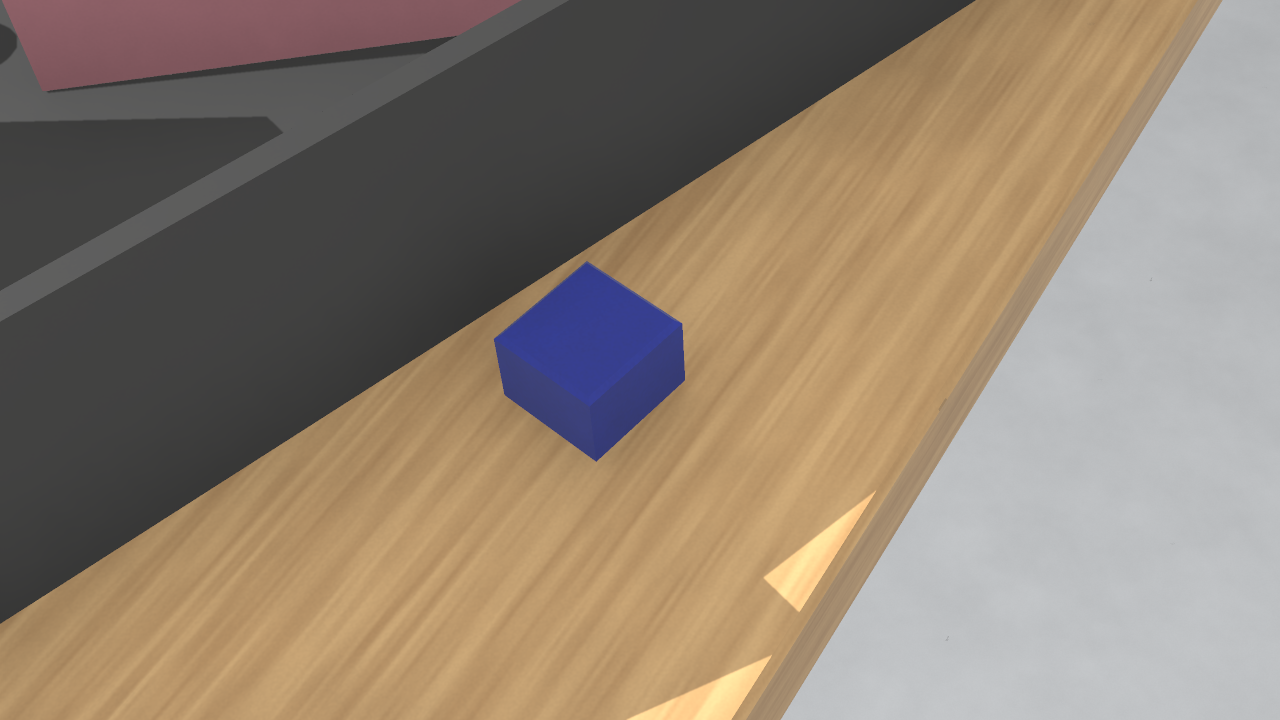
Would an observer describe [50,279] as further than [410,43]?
No

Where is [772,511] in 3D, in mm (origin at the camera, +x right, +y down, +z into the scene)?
(28, 32, 351)

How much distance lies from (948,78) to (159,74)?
0.693 ft

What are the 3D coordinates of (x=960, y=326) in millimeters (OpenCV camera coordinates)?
(74, -8, 380)

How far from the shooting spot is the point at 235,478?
363 millimetres

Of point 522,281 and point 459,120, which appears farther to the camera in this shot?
point 522,281

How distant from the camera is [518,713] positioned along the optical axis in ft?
1.064

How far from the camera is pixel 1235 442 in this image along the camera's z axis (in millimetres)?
1090

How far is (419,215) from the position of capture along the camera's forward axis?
1.158 feet

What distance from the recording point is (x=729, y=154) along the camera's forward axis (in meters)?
0.417

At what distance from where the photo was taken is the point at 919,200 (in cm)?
40.5

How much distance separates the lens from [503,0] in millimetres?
440

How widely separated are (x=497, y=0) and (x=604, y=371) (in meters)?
0.139

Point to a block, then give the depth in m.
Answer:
(591, 359), 0.350 m

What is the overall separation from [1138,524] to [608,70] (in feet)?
2.563

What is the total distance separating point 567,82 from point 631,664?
0.126 m

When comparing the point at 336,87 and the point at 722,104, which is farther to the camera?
the point at 336,87

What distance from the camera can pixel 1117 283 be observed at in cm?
118.1
